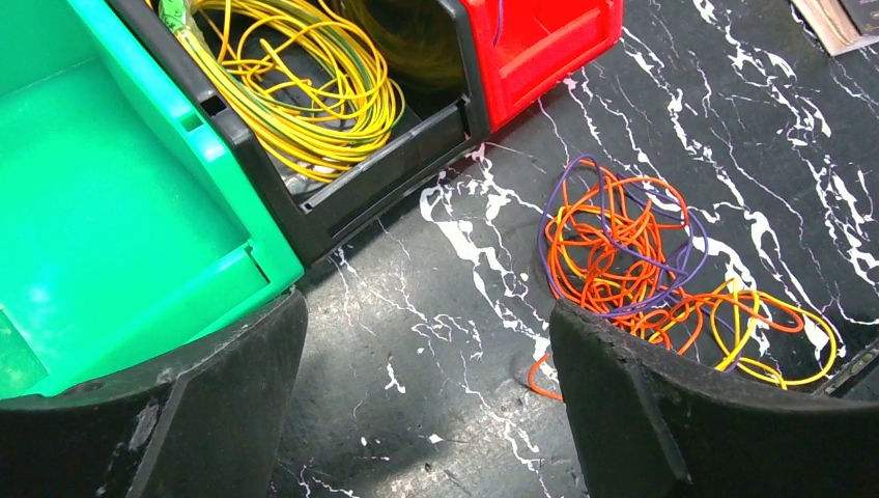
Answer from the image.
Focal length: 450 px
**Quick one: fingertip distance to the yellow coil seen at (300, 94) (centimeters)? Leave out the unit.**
16.5

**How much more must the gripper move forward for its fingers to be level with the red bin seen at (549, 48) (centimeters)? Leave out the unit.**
16.4

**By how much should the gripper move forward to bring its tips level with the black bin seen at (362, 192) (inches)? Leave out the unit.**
2.8

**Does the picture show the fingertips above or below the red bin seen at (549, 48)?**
Below.

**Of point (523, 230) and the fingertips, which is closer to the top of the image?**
Point (523, 230).

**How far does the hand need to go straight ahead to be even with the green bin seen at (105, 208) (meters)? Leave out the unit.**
0.073

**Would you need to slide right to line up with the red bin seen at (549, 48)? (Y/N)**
Y.

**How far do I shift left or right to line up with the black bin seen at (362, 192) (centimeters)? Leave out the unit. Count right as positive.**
-2.9

